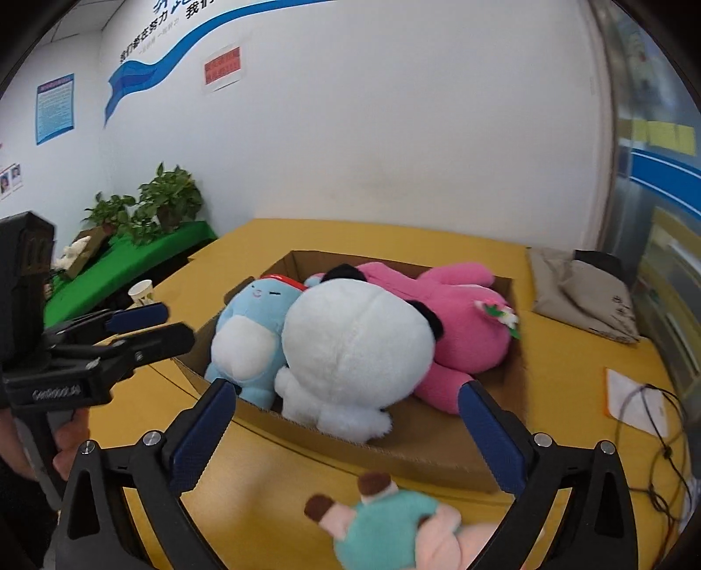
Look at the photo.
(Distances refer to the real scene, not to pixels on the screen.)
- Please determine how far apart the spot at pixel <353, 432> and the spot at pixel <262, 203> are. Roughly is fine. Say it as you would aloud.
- One thousand thirty-five millimetres
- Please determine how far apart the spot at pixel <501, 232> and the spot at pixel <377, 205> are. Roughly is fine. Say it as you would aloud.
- Four hundred thirty millimetres
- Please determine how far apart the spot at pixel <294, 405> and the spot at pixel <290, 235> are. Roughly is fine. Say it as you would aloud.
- Seven hundred nine millimetres
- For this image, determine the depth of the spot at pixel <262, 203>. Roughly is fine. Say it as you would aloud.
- One thousand forty-seven millimetres
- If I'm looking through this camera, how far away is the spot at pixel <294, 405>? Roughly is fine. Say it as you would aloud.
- Two hundred sixty-five millimetres
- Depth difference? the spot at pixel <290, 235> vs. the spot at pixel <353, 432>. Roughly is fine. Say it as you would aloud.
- Six hundred twenty-six millimetres
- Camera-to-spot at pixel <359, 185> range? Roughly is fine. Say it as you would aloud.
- Eight hundred sixty millimetres
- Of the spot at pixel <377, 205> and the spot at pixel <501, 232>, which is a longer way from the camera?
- The spot at pixel <377, 205>
